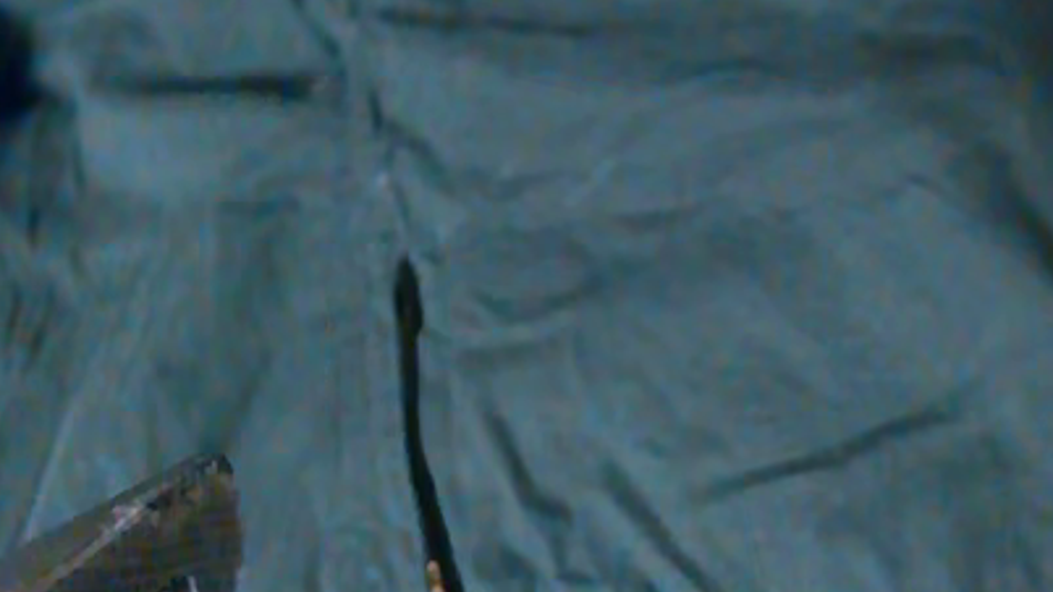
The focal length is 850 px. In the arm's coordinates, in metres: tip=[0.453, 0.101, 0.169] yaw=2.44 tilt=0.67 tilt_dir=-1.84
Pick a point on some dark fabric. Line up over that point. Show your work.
Dark fabric: at (656, 58)
Spot straight below the gripper: (835, 414)
Offset right in the image: about -0.057 m
Offset up in the image: about 0.119 m
Image right, in the arm's axes = (cos(yaw), sin(yaw)) = (cos(2.44), sin(2.44)) = (-0.764, 0.645)
Image up, in the arm's axes = (-sin(yaw), cos(yaw)) = (-0.645, -0.764)
Move = offset right * image right + offset up * image up = -0.057 * (-0.764, 0.645) + 0.119 * (-0.645, -0.764) = (-0.033, -0.128) m
New position = tip + move = (0.453, 0.101) + (-0.033, -0.128) = (0.420, -0.027) m
Length of the move = sqrt((-0.033)^2 + (-0.128)^2) = 0.132 m
Already lined up (within 0.02 m)? 0.132 >= 0.02, so no
